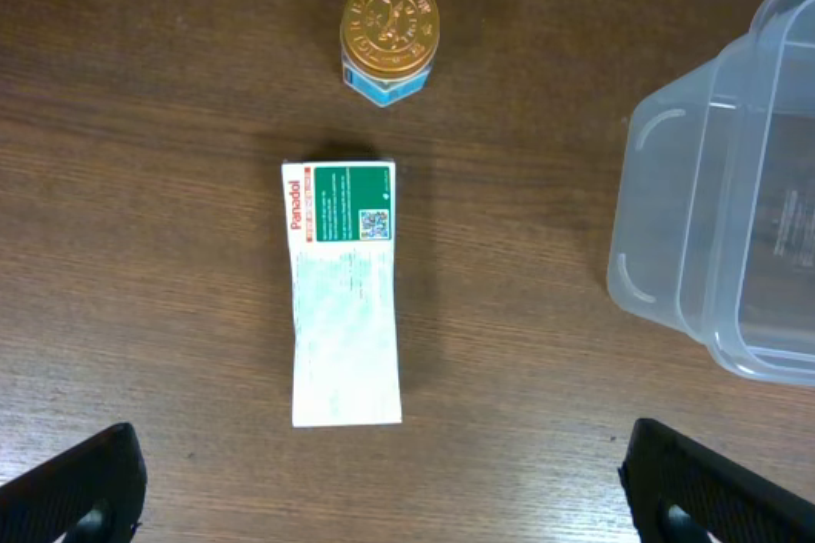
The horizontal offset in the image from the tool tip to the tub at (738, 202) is 11.9 centimeters to the right.
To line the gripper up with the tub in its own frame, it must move 2.0 centimeters up.
